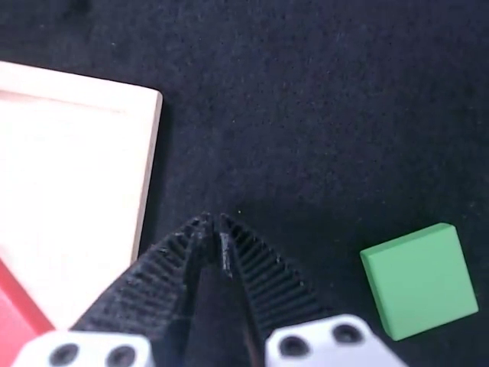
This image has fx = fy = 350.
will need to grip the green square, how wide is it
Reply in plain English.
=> That'd be about 0.036 m.
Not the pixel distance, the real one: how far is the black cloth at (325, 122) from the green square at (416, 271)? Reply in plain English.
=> About 0.065 m.
